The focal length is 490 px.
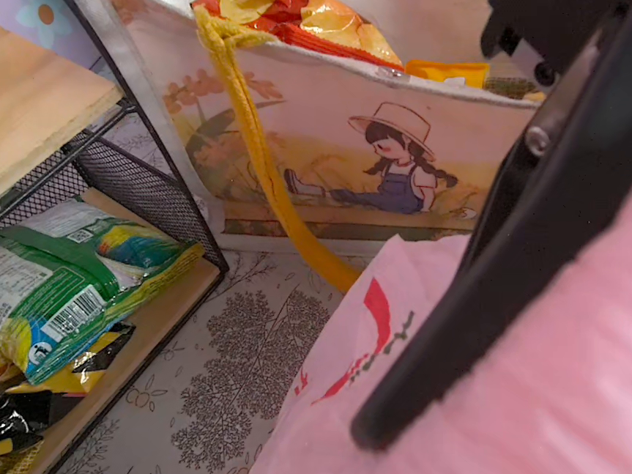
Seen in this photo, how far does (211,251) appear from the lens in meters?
0.382

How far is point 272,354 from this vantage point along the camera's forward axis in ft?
1.173

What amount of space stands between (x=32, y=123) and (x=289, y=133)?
0.124 metres

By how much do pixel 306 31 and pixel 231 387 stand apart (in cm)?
22.3

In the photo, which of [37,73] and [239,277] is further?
[239,277]

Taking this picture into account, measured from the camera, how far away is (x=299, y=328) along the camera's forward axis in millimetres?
366

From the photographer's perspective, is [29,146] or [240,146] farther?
[240,146]

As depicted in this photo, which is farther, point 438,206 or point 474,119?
point 438,206

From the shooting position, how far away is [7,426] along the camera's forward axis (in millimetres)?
291

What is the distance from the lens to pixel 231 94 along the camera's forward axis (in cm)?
23.0

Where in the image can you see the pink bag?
(581, 461)

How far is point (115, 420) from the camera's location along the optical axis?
352 mm

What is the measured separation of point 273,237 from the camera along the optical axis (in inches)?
16.13

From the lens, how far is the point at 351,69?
0.214 m

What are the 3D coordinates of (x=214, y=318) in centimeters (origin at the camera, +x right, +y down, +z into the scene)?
(-7.2, 5.7, 38.2)

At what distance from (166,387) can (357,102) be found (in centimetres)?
22.9

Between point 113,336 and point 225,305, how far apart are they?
7.6 cm

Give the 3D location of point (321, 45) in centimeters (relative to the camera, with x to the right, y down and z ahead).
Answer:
(0.5, -10.5, 29.2)
